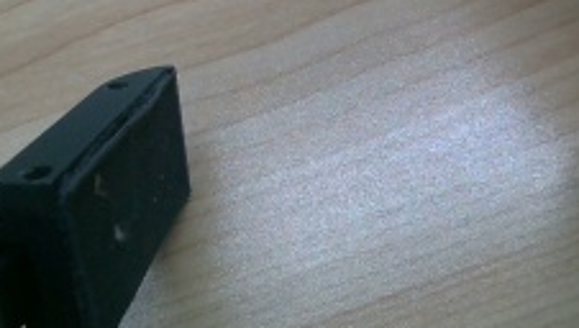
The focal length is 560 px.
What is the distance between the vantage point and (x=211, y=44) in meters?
0.12

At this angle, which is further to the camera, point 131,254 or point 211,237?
point 211,237

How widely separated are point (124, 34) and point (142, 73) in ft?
0.11

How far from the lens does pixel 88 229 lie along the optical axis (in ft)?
0.23

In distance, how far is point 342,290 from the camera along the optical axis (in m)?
0.10

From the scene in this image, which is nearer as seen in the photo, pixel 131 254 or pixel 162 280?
pixel 131 254

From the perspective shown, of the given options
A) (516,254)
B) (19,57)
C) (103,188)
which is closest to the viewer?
(103,188)

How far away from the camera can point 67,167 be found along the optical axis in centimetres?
6.9

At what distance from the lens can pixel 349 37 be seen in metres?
0.12

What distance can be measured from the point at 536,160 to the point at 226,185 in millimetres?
59

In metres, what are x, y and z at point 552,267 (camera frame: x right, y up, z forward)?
(0.047, -0.019, 0.096)

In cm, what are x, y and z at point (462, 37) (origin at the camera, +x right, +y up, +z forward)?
(3.7, 2.7, 11.2)

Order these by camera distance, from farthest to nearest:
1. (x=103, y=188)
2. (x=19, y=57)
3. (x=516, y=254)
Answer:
(x=19, y=57) > (x=516, y=254) > (x=103, y=188)

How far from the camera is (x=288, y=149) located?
0.11 m

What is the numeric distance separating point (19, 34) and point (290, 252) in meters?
0.07

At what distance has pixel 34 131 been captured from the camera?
11.5 cm

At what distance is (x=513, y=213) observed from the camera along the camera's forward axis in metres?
0.10

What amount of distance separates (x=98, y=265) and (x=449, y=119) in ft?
0.22

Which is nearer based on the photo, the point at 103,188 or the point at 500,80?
the point at 103,188

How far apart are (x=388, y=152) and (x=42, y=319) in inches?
2.43

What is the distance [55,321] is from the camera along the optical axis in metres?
0.07

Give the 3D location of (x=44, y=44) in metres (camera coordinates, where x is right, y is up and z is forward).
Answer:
(-0.050, 0.025, 0.121)
